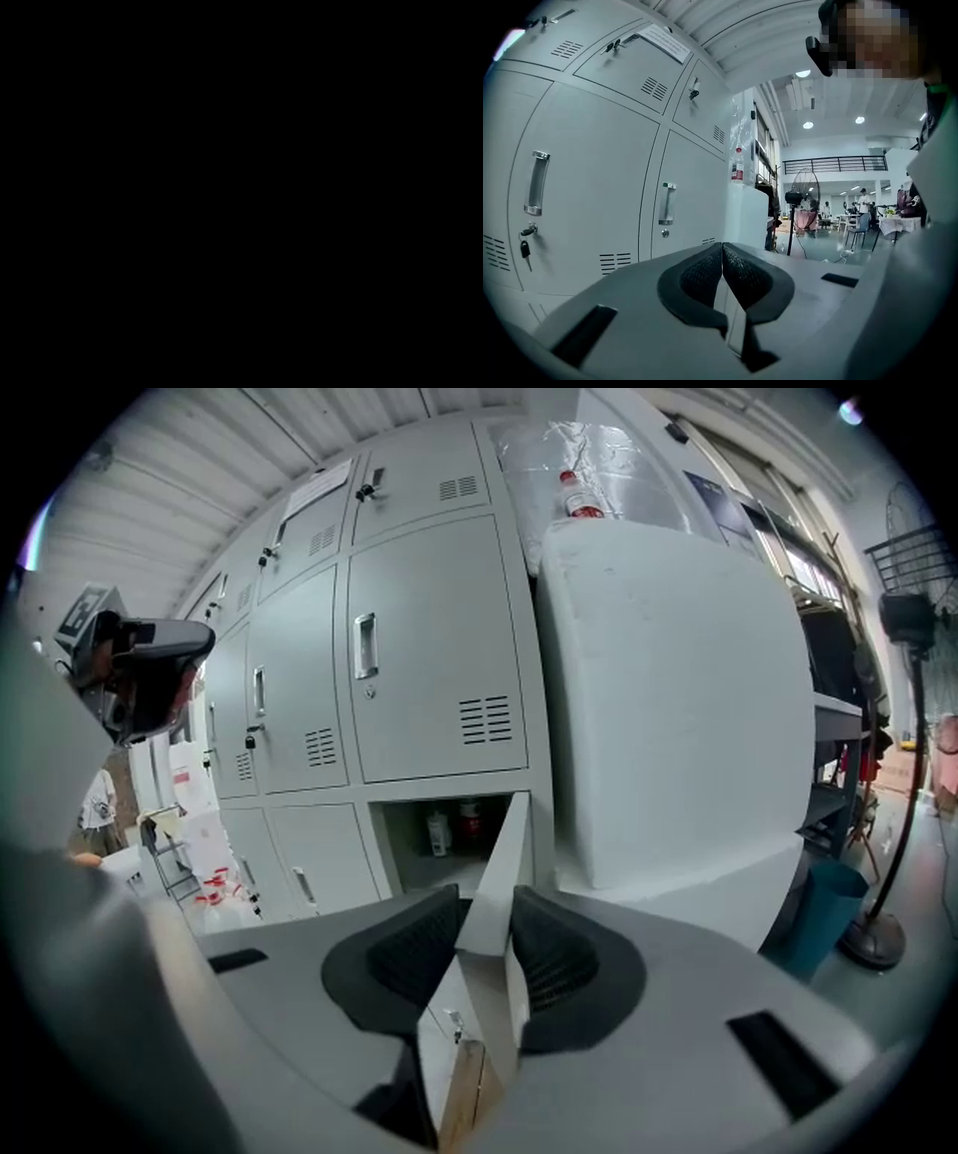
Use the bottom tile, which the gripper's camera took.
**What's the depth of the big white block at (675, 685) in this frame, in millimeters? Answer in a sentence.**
From where the picture was taken, the big white block at (675, 685) is about 213 mm away.

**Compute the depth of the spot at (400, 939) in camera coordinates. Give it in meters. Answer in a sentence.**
Relative to the camera, the spot at (400, 939) sits at a depth of 0.066 m.

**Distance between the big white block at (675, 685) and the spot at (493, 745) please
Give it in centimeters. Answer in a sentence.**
The actual distance between the big white block at (675, 685) and the spot at (493, 745) is close to 24.6 cm.

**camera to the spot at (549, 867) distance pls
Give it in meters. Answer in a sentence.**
The spot at (549, 867) is at a depth of 0.328 m.

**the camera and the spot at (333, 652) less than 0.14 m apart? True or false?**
False

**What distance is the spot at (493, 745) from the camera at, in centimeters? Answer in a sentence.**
Measured from the camera, the spot at (493, 745) is 30.9 cm away.

